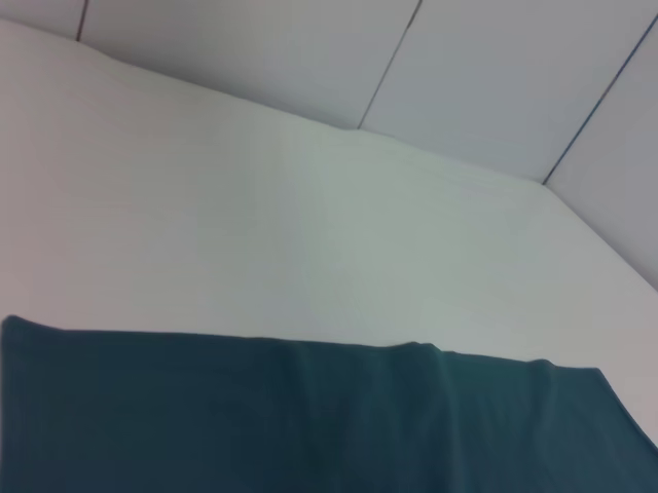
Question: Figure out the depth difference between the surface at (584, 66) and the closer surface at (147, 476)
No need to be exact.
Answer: The surface at (584, 66) is farther by 64 cm.

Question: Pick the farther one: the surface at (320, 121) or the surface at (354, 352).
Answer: The surface at (320, 121) lies farther out.

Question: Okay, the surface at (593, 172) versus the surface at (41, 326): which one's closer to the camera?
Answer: The surface at (41, 326), it seems.

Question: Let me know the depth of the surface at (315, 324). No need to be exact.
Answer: Roughly 48 cm.

